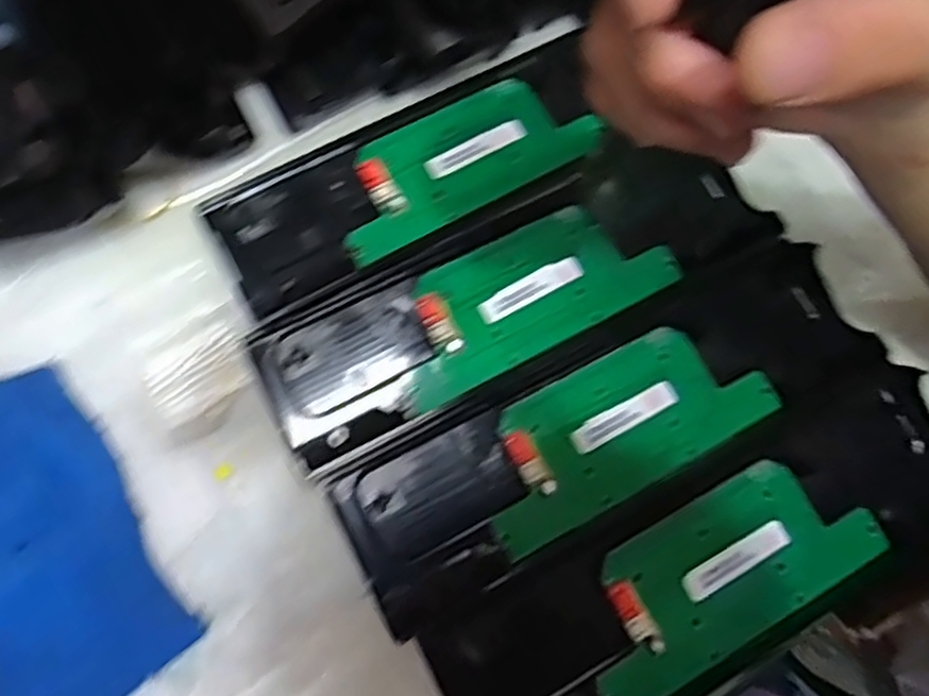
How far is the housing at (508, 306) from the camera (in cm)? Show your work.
Endpoints: (273, 412), (720, 173)
Real span ≈ 23.0 cm
Span in the image = √((720 − 273)² + (412 − 173)²) = 507 px
Focal length ≈ 750 px
Distance from the camera = focal length × real span ÷ span in the image = 750 × 23.0 ÷ 507 = 34.0 cm
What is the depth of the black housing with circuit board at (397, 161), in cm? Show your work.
Endpoints: (229, 266), (589, 106)
Real span ≈ 18.7 cm
Span in the image = √((589 − 229)² + (266 − 106)²) = 394 px
Distance from the camera = focal length × real span ÷ span in the image = 750 × 18.7 ÷ 394 = 35.6 cm
